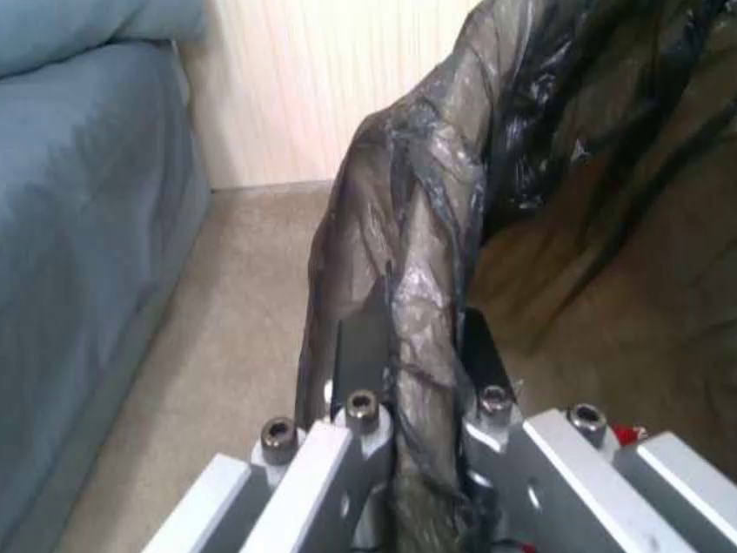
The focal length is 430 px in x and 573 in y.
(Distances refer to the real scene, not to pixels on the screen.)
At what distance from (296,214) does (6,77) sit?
1.554ft

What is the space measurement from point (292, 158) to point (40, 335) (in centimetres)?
53.8

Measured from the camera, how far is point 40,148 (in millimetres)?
489

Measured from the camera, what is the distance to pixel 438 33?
0.747 metres

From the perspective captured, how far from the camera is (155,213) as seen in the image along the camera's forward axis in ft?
2.146

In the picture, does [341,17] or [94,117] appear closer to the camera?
[94,117]

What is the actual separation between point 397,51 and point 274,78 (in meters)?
0.229

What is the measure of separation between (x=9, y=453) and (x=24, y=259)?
14.6cm

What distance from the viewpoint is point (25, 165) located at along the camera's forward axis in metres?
0.468

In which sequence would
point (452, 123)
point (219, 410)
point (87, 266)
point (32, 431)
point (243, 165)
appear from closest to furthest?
point (452, 123) → point (32, 431) → point (87, 266) → point (219, 410) → point (243, 165)

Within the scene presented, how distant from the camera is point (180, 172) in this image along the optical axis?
739mm

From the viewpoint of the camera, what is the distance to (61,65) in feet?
2.017

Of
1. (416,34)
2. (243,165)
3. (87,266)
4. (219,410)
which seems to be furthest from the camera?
(243,165)

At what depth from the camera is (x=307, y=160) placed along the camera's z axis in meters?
0.897

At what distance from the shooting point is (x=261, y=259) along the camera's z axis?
0.803 m

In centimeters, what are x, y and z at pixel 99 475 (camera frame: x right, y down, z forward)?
(-37.2, 20.5, 57.8)

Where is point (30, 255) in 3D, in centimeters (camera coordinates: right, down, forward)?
(-35.8, -1.7, 44.4)

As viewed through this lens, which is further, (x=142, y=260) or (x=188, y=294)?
(x=188, y=294)

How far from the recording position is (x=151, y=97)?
660 mm

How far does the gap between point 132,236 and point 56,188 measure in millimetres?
121

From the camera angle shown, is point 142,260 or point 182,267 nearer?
point 142,260

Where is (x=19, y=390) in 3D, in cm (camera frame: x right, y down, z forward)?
(-35.2, 8.6, 42.2)

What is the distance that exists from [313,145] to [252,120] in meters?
0.124
